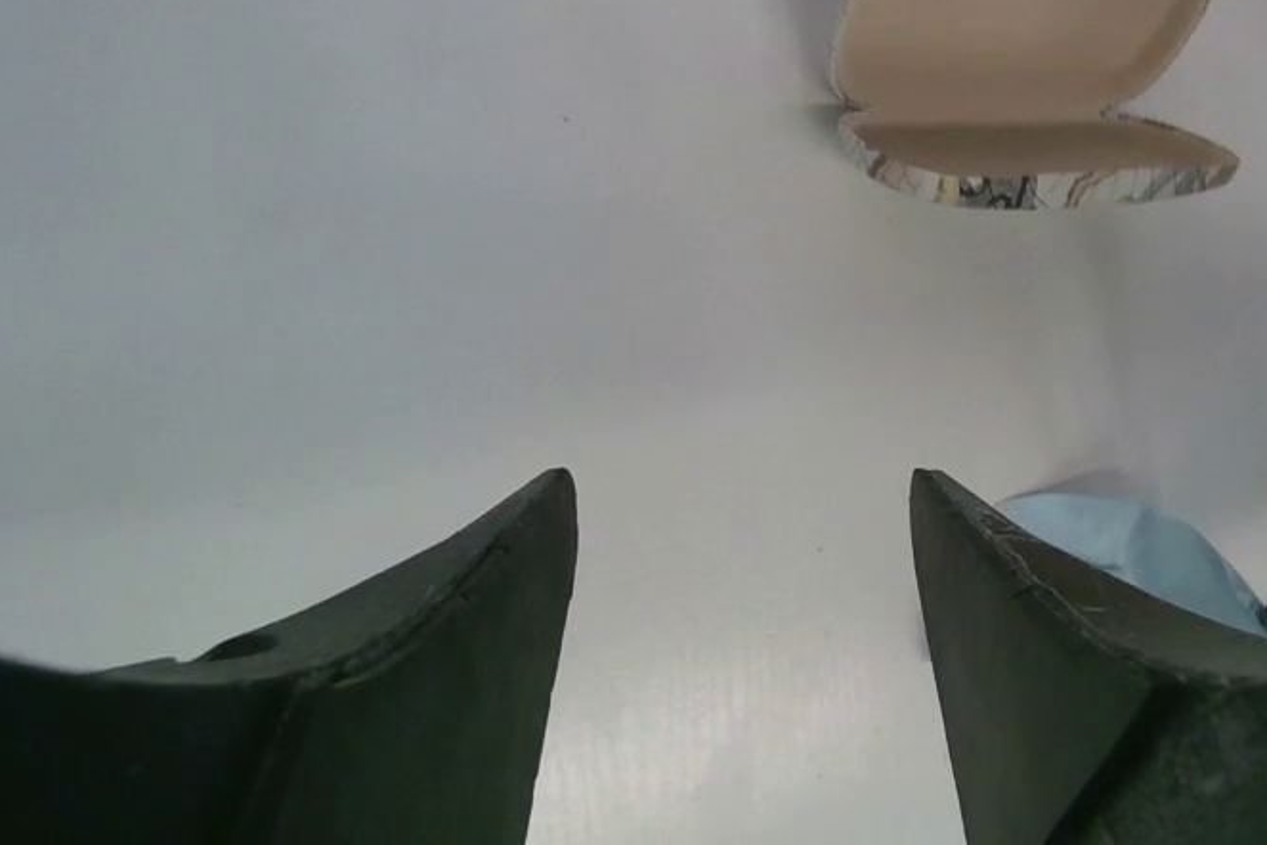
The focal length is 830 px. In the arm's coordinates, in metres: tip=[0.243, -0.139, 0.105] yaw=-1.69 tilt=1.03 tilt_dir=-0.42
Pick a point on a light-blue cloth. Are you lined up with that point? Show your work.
Light-blue cloth: pixel (1115, 534)
Spot straight below the gripper: (595, 477)
Offset right in the image ≈ 0.210 m
Offset up in the image ≈ -0.026 m
Image right, in the arm's axes = (cos(yaw), sin(yaw)) = (cos(-1.69), sin(-1.69)) = (-0.119, -0.993)
Image up, in the arm's axes = (-sin(yaw), cos(yaw)) = (0.993, -0.119)
Move = offset right × image right + offset up × image up = 0.210 × (-0.119, -0.993) + (-0.026) × (0.993, -0.119) = (-0.051, -0.205) m
Goal = tip + move = (0.243, -0.139) + (-0.051, -0.205) = (0.192, -0.344) m
Distance to move = √((-0.051)² + (-0.205)²) = 0.211 m
Lined up (within 0.02 m)? 0.211 ≥ 0.02, so no
